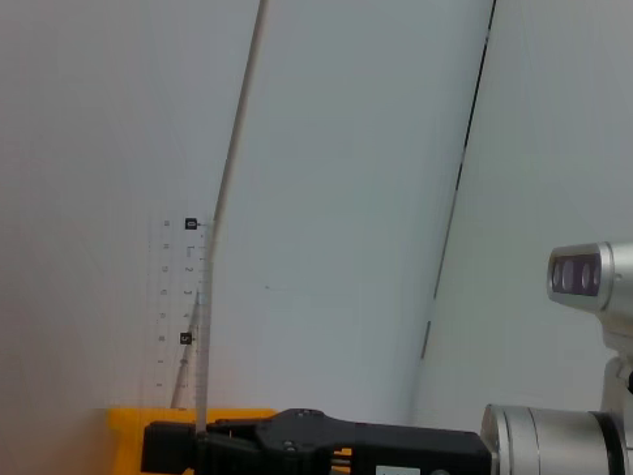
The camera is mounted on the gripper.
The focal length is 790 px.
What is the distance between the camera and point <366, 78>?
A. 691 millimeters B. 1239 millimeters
A

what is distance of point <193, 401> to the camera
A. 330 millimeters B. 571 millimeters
B

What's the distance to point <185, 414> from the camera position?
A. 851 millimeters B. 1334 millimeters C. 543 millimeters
C

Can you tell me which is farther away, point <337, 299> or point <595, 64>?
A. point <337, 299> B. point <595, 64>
B

